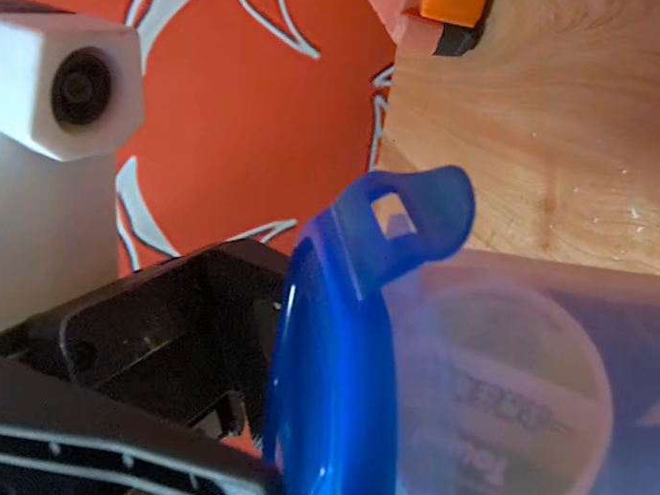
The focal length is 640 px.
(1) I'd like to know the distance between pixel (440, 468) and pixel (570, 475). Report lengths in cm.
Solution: ~2.6 centimeters
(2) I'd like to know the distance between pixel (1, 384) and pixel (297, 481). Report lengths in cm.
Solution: ~7.2 centimeters
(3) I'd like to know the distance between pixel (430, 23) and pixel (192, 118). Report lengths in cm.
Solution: ~30.6 centimeters
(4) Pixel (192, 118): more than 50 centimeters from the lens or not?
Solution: Yes
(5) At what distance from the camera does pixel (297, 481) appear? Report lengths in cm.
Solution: ~12.6 centimeters
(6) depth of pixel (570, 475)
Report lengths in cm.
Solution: ~11.1 centimeters
